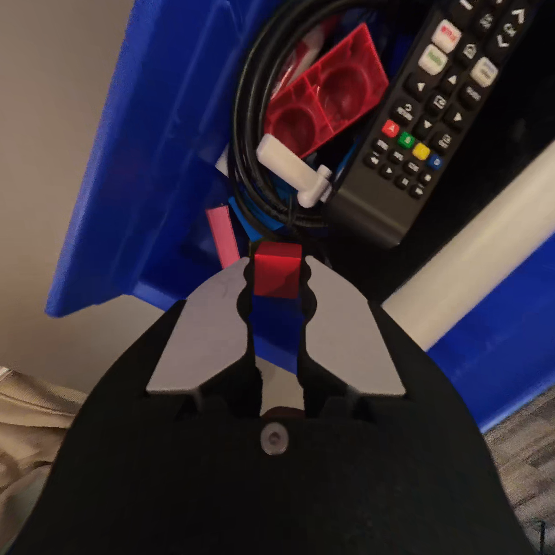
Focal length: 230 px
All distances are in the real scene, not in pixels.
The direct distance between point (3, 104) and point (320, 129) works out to 21 cm.
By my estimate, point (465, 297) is 13 cm from the camera.
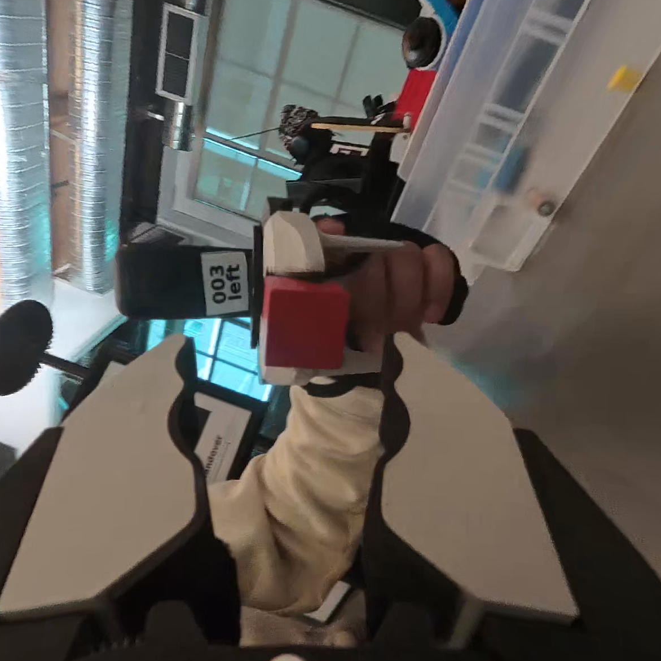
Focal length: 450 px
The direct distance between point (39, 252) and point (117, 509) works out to 371 cm.
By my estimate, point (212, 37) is 478 cm from the camera.
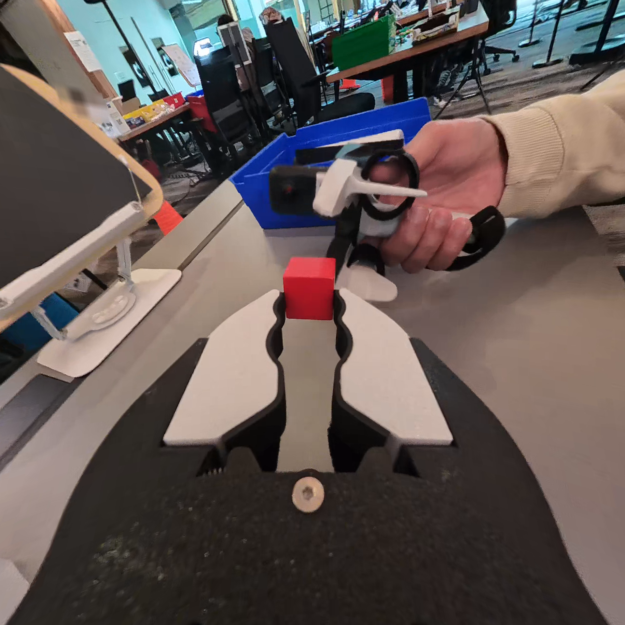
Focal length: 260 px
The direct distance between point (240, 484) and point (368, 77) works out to 190 cm.
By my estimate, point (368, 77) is 140 cm from the camera.
